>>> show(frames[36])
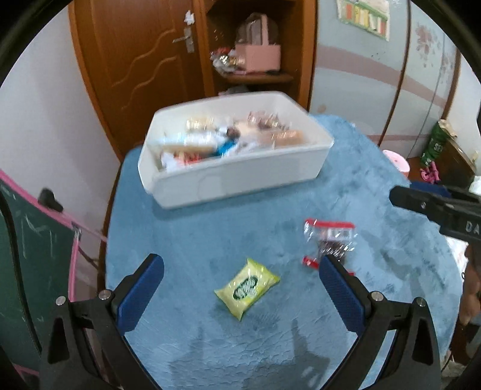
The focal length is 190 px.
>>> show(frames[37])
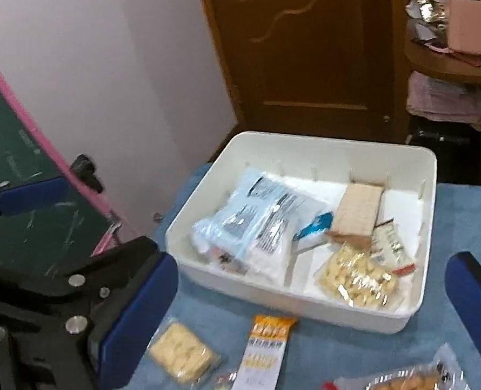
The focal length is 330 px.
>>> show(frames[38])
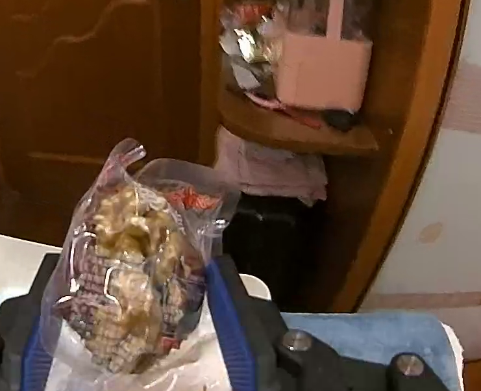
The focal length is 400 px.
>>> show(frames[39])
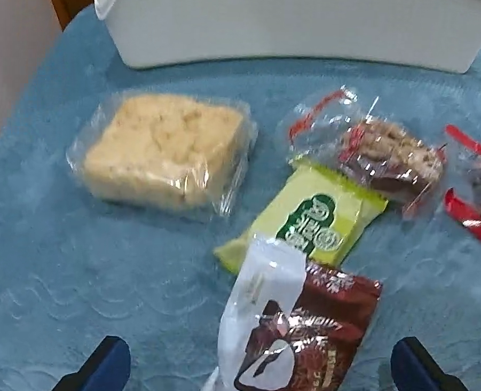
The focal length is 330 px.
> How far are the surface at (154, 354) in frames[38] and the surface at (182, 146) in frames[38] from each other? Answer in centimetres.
About 128.4 cm.
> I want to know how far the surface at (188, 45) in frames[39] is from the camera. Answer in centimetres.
Close to 21.9 cm.
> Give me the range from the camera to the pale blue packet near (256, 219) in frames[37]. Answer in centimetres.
The camera is 40.8 cm from the pale blue packet near (256, 219) in frames[37].
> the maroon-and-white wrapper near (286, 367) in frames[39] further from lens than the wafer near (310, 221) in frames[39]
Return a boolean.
false
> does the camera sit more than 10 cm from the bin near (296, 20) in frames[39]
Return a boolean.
true
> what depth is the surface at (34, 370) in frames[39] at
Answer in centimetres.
Estimated at 11.3 cm.
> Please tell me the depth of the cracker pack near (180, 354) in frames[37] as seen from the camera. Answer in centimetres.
About 36.2 cm.
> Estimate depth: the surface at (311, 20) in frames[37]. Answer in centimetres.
Around 119.9 cm.
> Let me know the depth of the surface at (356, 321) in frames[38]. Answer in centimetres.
About 43.1 cm from the camera.
